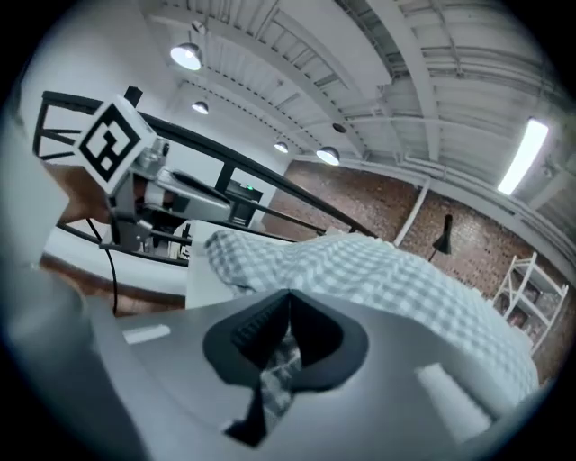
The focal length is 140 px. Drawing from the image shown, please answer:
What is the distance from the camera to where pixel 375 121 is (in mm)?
2020

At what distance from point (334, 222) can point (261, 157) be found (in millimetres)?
4270

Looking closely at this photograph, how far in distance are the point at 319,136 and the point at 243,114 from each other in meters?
3.161

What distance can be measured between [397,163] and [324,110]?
6.128 feet

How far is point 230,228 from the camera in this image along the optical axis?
80.9 centimetres

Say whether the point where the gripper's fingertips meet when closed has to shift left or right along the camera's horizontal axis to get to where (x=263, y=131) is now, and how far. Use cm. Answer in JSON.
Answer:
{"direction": "left", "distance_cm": 111.9}

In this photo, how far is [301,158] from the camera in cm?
572.6

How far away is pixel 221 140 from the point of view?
14.668 feet

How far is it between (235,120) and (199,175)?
2.584 meters

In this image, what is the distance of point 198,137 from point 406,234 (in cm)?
321.7

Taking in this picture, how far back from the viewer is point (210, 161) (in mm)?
4565

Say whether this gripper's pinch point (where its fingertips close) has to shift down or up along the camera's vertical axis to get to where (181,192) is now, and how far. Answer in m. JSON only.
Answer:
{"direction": "up", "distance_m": 0.088}

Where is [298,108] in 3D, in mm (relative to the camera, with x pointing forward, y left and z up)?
(2964, -225, 3073)

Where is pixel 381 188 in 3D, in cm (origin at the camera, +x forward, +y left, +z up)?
(279.4, -215.0, 83.2)

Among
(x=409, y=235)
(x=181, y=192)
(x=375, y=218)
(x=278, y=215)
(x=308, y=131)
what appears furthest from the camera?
(x=308, y=131)

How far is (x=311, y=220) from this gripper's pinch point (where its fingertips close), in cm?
426.0

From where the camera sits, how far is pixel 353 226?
143.9 centimetres

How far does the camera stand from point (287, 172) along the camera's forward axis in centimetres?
649.4

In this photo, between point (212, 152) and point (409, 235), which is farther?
point (409, 235)

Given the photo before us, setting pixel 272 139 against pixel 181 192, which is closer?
pixel 181 192

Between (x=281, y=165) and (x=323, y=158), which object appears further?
(x=281, y=165)

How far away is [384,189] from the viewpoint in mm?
2719

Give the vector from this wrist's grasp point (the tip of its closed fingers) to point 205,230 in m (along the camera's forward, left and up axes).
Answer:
(0.184, 0.192, 0.036)

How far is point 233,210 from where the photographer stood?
6.270 meters

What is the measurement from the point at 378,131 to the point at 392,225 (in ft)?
6.645

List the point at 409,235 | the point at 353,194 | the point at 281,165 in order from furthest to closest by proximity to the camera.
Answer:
the point at 281,165, the point at 353,194, the point at 409,235

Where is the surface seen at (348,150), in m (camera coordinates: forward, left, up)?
(3.834, -1.880, 2.338)
